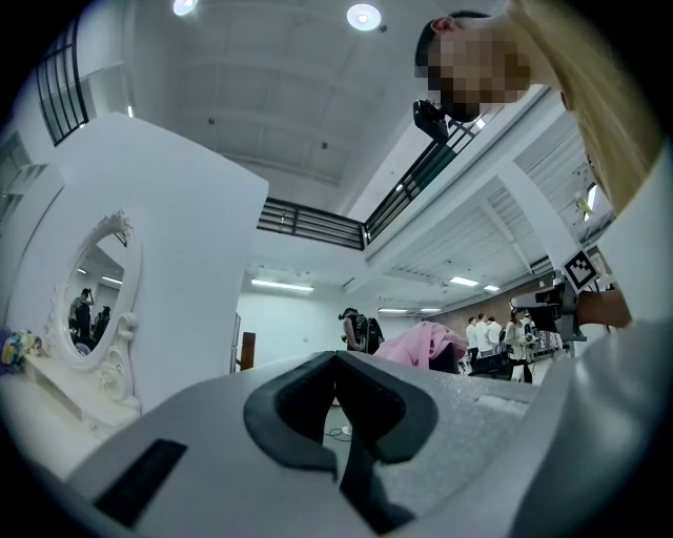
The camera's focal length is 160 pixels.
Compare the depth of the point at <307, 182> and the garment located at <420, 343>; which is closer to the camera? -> garment located at <420, 343>
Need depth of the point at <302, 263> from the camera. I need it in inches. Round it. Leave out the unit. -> 113
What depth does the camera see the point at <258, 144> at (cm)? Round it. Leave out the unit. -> 378
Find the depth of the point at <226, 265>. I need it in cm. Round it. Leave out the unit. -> 62
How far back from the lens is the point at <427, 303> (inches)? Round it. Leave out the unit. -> 229
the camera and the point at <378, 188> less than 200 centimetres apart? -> no
